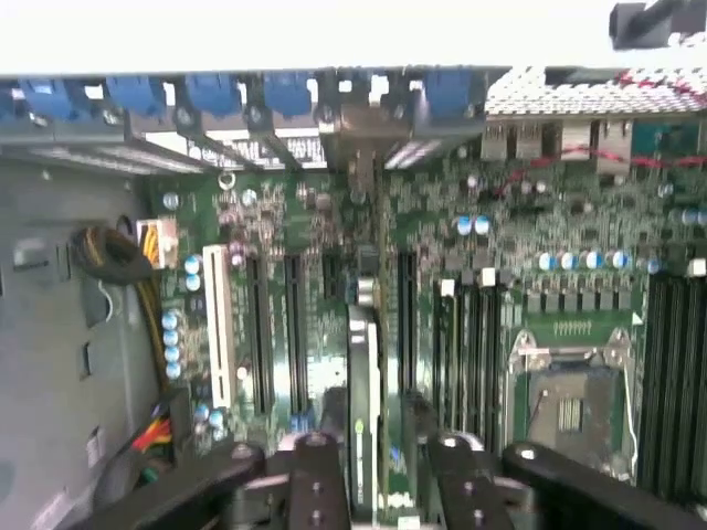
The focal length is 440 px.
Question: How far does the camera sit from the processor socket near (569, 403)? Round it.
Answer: 25 cm

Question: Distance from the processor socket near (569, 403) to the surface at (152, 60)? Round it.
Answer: 26 cm

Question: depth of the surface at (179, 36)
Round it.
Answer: 8 cm

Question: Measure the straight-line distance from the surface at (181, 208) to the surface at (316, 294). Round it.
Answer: 9 cm

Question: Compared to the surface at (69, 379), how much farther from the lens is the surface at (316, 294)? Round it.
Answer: 7 cm

